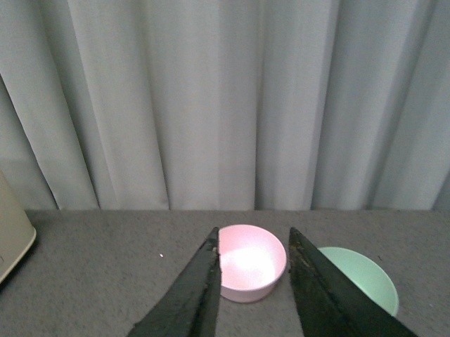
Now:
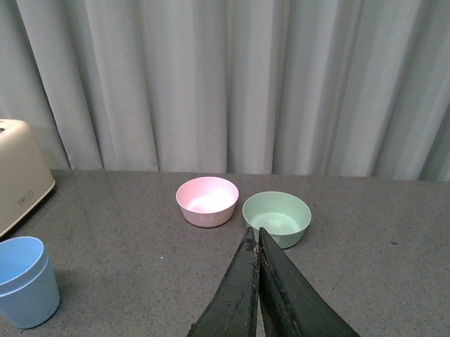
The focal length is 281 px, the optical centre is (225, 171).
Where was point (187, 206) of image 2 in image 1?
hidden
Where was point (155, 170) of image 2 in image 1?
[165, 208]
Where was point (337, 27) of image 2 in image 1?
[413, 22]
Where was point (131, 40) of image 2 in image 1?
[132, 46]
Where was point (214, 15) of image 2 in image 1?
[247, 9]
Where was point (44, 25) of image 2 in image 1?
[9, 27]
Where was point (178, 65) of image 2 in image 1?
[196, 78]
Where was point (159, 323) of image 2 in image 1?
out of view
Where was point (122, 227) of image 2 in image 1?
[128, 305]
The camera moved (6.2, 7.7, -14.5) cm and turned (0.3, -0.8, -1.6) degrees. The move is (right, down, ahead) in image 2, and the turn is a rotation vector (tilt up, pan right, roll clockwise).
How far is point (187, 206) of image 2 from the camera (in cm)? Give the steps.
Match in image 1: hidden, so can't triangulate
Estimated depth ≈ 56.5 cm
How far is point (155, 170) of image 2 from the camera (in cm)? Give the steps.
Match in image 1: (165, 208)
Lens distortion: small
Corrected for the turn = (165, 208) rotated by (-0.3, 0.8, 1.6) degrees = (168, 208)
Parallax in y = 208 - 170 = 38 px
Pixels from centre = 208 - 171 = 37 px
Depth = (focal length × move down - pixels from centre × move ahead) / parallax = (281 × 7.7 - 37 × (-14.5)) / 38 = (2163.7 - (-536.5)) / 38 = 2700.2 / 38 = 71.1 cm
